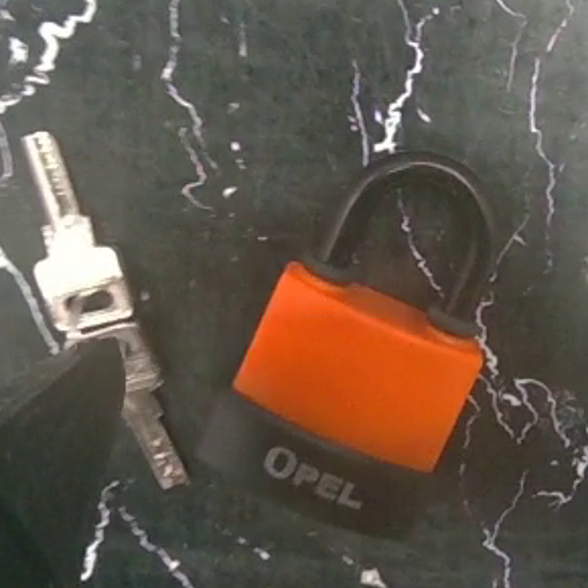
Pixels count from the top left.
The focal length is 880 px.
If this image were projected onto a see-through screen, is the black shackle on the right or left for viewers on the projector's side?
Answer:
Right
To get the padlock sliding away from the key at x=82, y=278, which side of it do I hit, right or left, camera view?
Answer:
Left
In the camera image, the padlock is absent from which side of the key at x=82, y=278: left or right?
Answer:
Left
